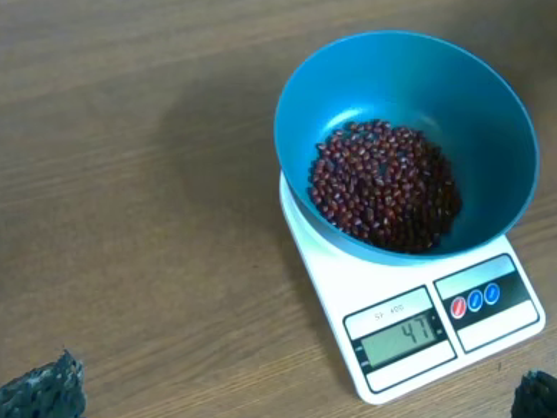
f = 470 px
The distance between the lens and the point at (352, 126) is 36.4 cm.
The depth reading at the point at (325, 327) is 33.8 cm.
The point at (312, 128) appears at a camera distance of 35.1 cm.
